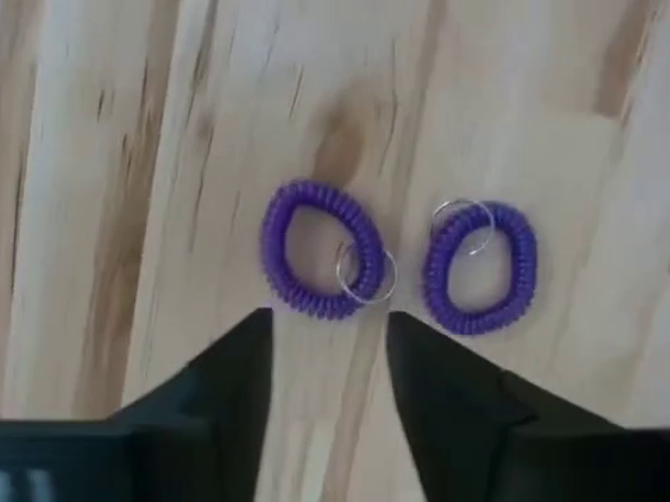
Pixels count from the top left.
How wide does the hand have to open to take the purple coil at <464, 322>, in meters? No need to be exact.
approximately 0.05m
